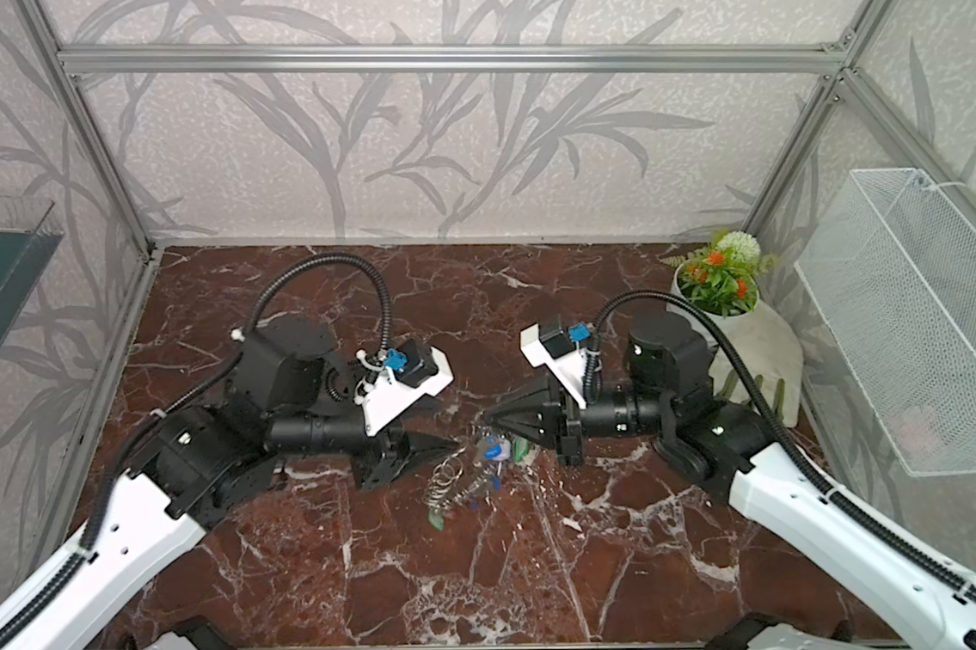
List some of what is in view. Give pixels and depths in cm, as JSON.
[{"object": "white wire mesh basket", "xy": [966, 367], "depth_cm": 63.8}]
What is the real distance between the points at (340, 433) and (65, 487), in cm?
64.8
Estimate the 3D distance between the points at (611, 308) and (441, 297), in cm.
55.5
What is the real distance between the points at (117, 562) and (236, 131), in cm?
81.7
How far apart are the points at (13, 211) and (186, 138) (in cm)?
30.8
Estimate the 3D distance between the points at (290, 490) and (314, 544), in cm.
8.9
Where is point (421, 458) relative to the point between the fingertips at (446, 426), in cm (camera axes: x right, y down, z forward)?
-2.5, 2.5, -3.0
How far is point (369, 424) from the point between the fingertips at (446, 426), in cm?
10.2
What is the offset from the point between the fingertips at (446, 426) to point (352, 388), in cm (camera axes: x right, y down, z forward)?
-9.3, -4.2, -2.3
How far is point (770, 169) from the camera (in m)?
1.160
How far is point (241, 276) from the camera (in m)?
1.192
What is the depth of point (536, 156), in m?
1.146
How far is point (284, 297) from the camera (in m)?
1.161
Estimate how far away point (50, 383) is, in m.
0.984
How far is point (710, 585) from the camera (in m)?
0.838
